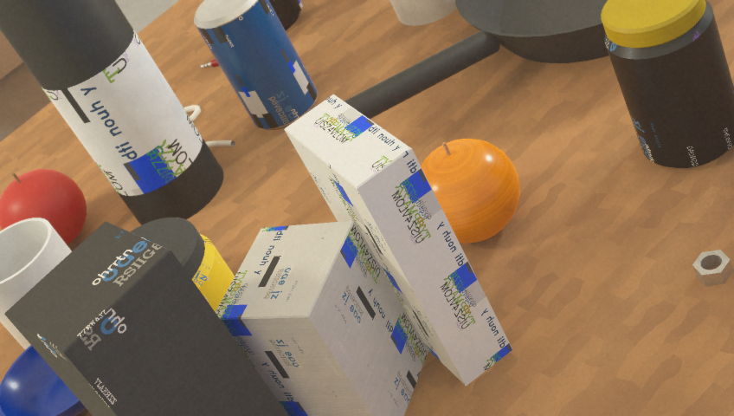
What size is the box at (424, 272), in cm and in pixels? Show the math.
Real span: about 19.2 cm
Opposite edges: (325, 100), (483, 372)
Span in pixels = sqrt((483 - 325)^2 + (372 - 100)^2) = 315 px
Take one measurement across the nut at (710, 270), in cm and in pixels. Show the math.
Real span: about 2.2 cm
Opposite edges: (701, 280), (726, 255)
Span in pixels = sqrt((726 - 701)^2 + (280 - 255)^2) = 35 px
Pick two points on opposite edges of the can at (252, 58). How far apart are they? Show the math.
Real span: about 6.4 cm
Opposite edges: (226, 75), (288, 37)
Span in pixels = sqrt((288 - 226)^2 + (75 - 37)^2) = 73 px
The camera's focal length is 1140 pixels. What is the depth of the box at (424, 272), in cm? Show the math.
Depth = focal length * real span / span in pixels = 1140 * 19.2 / 315 = 69.5 cm
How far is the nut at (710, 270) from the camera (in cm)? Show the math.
Depth = focal length * real span / span in pixels = 1140 * 2.2 / 35 = 71.7 cm
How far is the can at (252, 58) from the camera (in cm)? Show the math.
Depth = focal length * real span / span in pixels = 1140 * 6.4 / 73 = 99.9 cm
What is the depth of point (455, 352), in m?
0.69
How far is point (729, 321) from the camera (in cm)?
65.6
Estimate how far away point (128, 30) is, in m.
0.92
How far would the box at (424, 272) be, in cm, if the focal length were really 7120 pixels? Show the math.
Depth = focal length * real span / span in pixels = 7120 * 19.2 / 315 = 434.0 cm
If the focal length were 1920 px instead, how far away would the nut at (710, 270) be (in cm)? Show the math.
Depth = focal length * real span / span in pixels = 1920 * 2.2 / 35 = 120.7 cm
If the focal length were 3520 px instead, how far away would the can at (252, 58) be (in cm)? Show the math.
Depth = focal length * real span / span in pixels = 3520 * 6.4 / 73 = 308.6 cm
